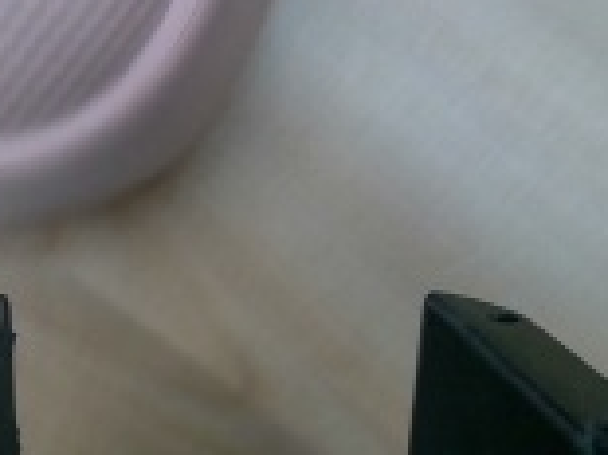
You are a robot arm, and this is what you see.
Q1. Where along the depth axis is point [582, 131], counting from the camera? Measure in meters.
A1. 0.141 meters or so.

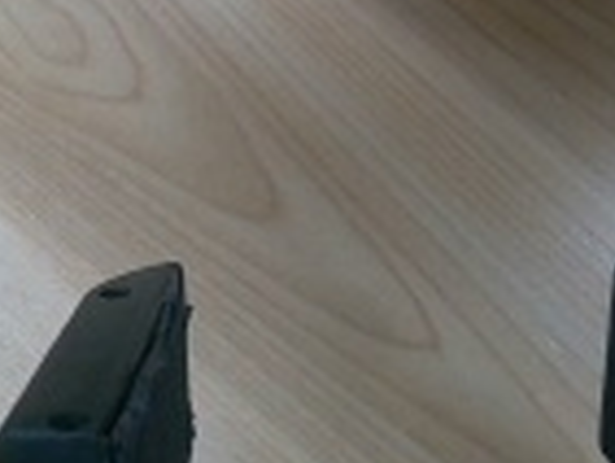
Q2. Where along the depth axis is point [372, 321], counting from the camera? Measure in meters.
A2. 0.180 meters or so.

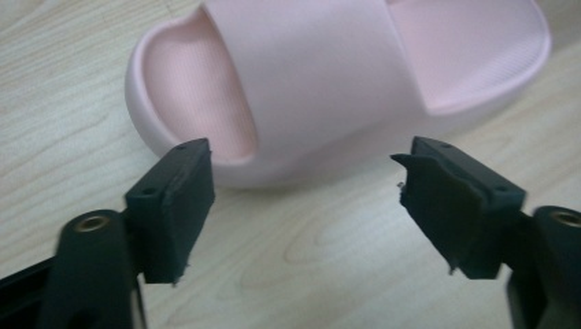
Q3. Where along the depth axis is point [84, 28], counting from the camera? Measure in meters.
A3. 0.191 meters or so.

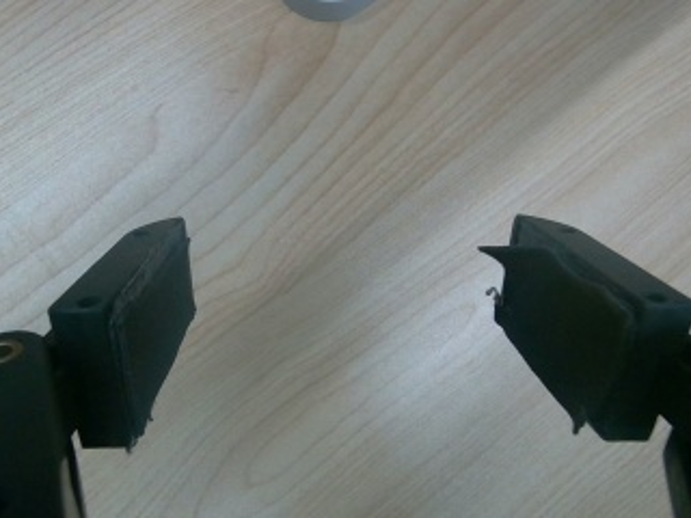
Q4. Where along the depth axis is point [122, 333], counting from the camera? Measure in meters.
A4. 0.072 meters or so.

